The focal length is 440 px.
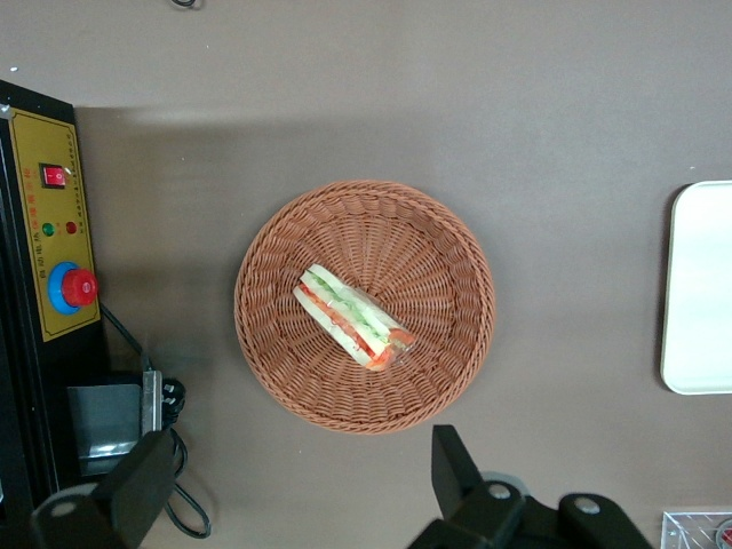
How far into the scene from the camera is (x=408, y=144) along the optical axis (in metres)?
0.52

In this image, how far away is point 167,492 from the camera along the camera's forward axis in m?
0.14

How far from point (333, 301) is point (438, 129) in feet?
0.77

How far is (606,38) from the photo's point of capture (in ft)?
1.64

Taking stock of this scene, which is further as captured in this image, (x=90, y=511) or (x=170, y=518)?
(x=170, y=518)

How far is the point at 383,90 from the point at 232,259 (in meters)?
0.27

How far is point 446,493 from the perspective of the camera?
127 millimetres

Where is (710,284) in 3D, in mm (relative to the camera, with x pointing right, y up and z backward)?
(420, -5, -542)

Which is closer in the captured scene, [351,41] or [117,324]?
[351,41]

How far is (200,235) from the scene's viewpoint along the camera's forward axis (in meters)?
0.54

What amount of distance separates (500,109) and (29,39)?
546 mm

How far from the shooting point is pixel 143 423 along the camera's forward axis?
19.70 inches

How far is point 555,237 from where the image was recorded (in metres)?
0.54

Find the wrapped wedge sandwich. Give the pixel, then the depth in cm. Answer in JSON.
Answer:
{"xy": [352, 318], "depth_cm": 45.7}

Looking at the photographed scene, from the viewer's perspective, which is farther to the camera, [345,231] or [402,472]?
[402,472]

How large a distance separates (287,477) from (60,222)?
414 millimetres

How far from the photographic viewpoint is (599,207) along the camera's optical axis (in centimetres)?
53.2

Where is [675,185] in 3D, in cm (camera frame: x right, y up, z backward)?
(36.6, 11.3, -52.7)
